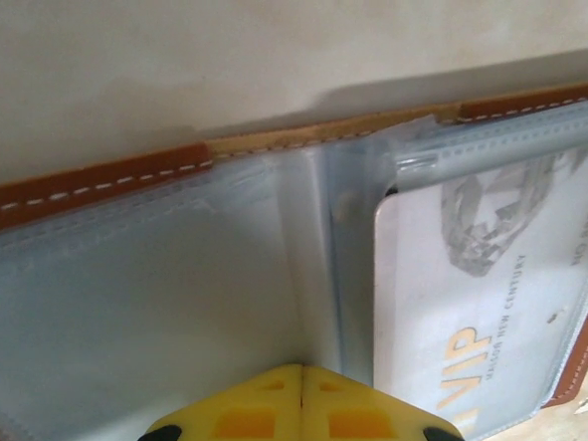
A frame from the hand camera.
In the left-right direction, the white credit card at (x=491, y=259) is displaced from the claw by 0.036 m right.
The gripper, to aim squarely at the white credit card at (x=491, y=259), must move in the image up.
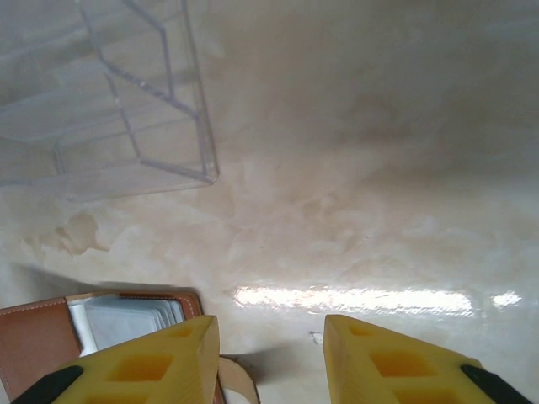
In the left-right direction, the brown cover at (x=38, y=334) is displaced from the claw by 0.160 m left.
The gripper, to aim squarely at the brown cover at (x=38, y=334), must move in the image down.
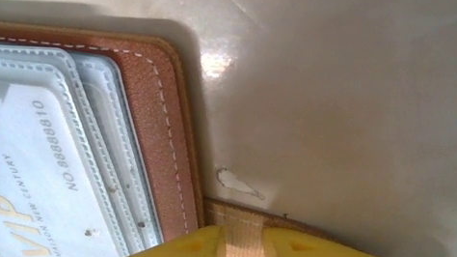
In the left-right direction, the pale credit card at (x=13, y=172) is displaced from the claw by 0.055 m left.
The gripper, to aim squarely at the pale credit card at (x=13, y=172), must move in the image up.
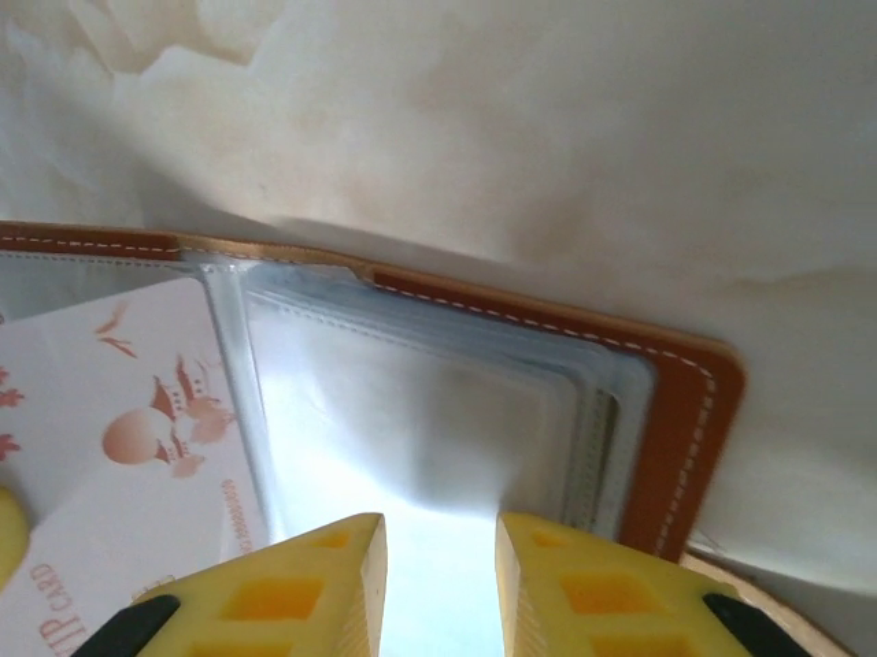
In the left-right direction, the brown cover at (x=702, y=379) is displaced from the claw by 0.036 m right.
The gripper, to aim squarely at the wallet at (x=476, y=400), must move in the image up.
